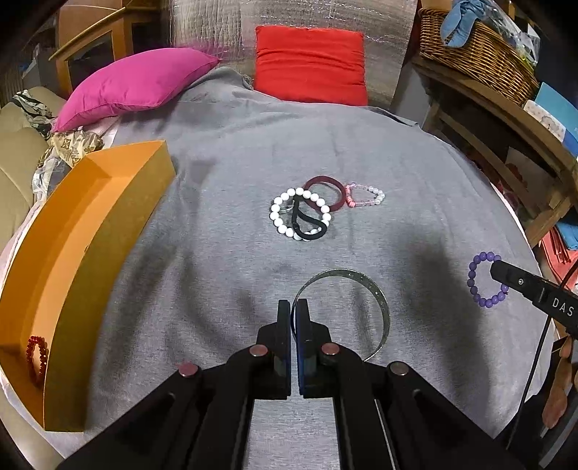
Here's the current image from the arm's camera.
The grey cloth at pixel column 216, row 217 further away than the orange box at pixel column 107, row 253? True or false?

true

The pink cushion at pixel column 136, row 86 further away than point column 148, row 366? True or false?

true

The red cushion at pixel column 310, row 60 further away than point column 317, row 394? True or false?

true

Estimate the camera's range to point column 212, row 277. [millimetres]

203 millimetres from the camera.

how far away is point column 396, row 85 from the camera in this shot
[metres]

0.735 metres from the camera.

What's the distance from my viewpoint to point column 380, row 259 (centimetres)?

Looks like 22.0 centimetres.

